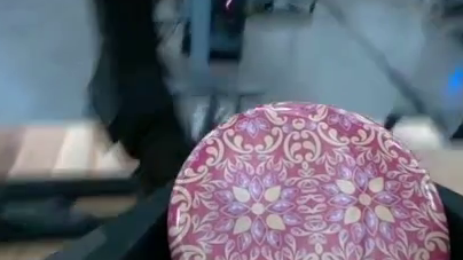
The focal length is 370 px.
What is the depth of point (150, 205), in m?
0.086
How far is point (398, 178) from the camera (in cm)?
8.1
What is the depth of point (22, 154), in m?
0.422
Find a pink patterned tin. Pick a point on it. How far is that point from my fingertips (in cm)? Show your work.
Where the fingertips would meet: pixel (300, 201), depth: about 10.9 cm
Pink patterned tin: pixel (310, 221), depth: about 7.4 cm
Forward = object depth - fingertip depth = 7.4 - 10.9 = -3.5 cm
Right of the fingertips: about -0.1 cm
Down from the fingertips: about -0.2 cm
Total distance = sqrt(forward^2 + right^2 + down^2) = sqrt((-3.5)^2 + (-0.1)^2 + (-0.2)^2) = 3.5 cm
